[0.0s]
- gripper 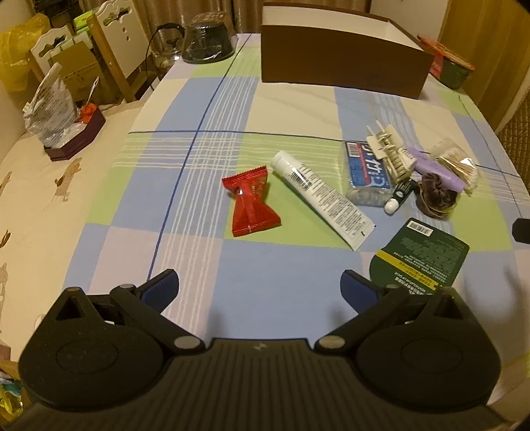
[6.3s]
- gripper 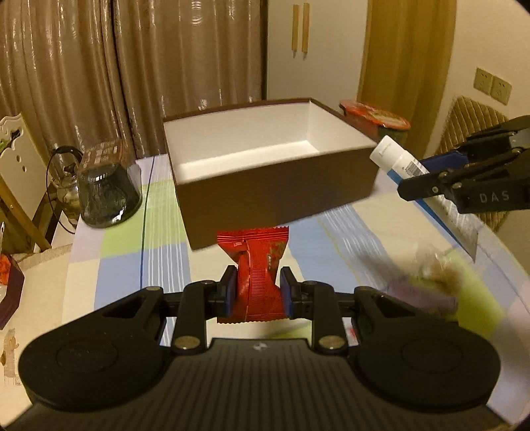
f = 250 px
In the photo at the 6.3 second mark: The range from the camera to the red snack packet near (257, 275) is 5 inches.
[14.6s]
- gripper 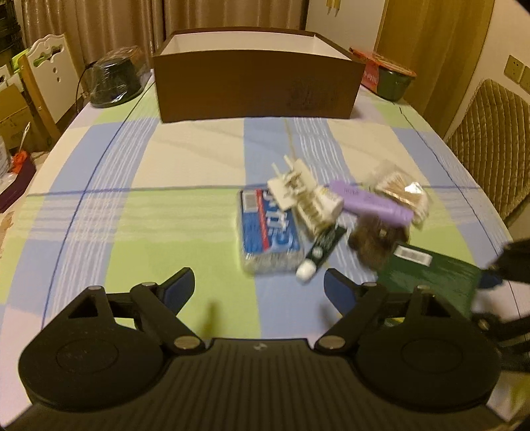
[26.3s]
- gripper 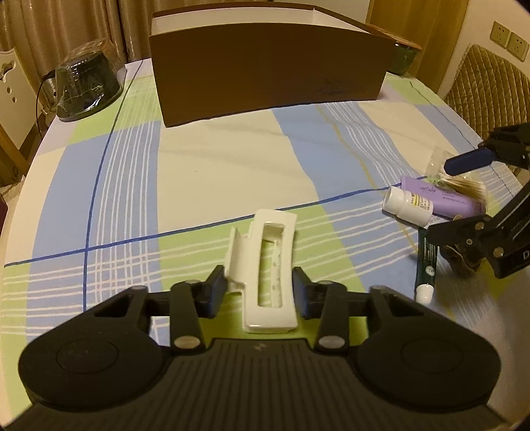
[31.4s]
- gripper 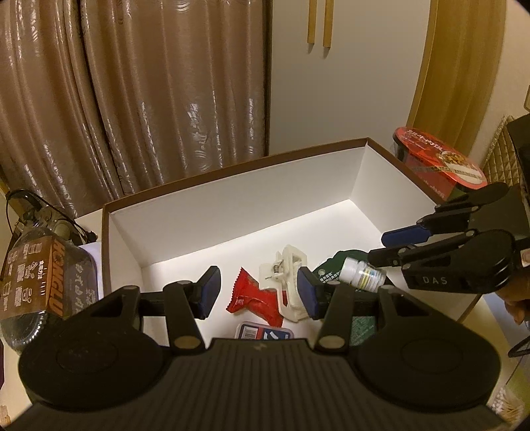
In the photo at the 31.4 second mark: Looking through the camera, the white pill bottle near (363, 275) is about 8 inches away.
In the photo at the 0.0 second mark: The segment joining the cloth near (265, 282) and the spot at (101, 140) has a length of 33 inches.
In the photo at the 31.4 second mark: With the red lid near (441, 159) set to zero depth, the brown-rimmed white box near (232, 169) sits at -3 inches.
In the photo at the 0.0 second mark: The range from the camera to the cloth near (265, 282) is 9 inches.
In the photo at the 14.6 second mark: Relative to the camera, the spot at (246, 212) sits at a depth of 9 inches.
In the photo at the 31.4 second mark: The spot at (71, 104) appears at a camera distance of 30 inches.
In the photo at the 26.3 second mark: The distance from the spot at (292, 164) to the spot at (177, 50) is 6 inches.
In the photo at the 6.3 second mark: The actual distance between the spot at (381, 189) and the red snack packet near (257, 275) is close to 16 inches.
